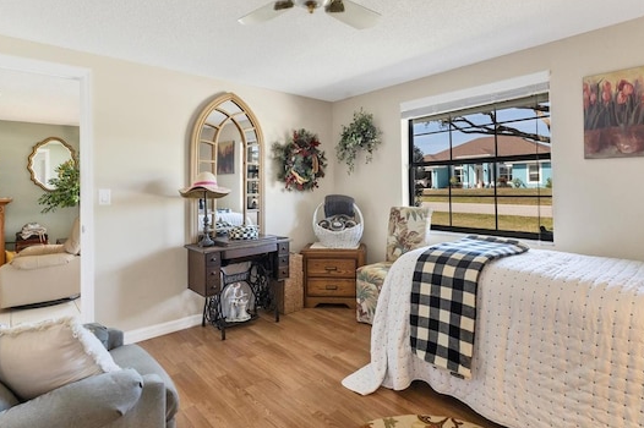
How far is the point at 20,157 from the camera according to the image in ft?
18.0

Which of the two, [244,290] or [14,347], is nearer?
[14,347]

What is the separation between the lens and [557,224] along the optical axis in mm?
2787

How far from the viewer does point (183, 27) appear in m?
2.41

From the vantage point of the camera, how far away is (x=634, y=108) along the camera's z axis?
7.76ft

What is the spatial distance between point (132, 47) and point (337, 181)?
2536 mm

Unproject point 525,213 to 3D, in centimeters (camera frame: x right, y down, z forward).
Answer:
(170, -1, 307)

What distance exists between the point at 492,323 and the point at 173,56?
2.95 metres

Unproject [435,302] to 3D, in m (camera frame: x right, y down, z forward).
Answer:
(0.64, 0.49, 2.09)

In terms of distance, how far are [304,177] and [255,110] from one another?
0.89 meters

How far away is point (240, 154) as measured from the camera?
3.70 m

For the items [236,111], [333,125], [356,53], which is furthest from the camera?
[333,125]

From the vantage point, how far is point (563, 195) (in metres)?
2.74

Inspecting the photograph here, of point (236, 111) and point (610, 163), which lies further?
point (236, 111)

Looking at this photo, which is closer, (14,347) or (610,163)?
(14,347)

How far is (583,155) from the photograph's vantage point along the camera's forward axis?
103 inches

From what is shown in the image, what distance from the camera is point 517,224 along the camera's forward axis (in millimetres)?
3138

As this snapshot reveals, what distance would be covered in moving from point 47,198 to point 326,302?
470 cm

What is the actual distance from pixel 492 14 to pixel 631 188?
4.83ft

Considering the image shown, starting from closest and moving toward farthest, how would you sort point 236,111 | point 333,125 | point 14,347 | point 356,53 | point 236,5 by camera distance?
point 14,347 → point 236,5 → point 356,53 → point 236,111 → point 333,125

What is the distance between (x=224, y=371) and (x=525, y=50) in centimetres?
330

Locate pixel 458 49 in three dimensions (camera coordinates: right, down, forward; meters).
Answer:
(1.07, -1.30, 2.84)

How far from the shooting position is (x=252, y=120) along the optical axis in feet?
12.2
